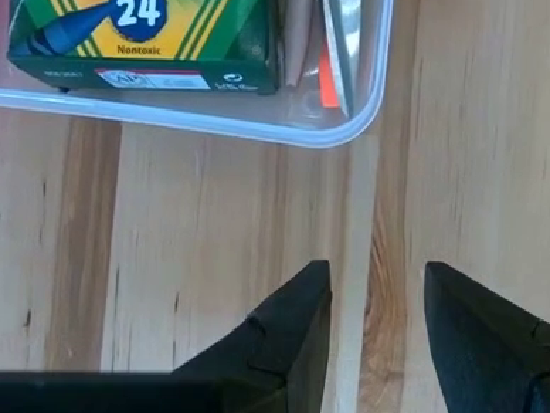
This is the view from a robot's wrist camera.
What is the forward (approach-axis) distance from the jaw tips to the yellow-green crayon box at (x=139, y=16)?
35 mm
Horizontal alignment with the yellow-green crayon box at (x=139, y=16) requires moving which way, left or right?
left
